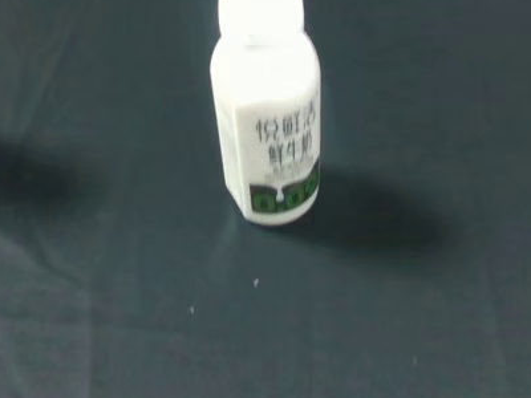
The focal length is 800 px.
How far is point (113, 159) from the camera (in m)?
0.532
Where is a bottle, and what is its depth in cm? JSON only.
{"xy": [267, 76], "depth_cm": 40.1}
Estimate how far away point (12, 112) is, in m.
0.565
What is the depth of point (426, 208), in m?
0.492
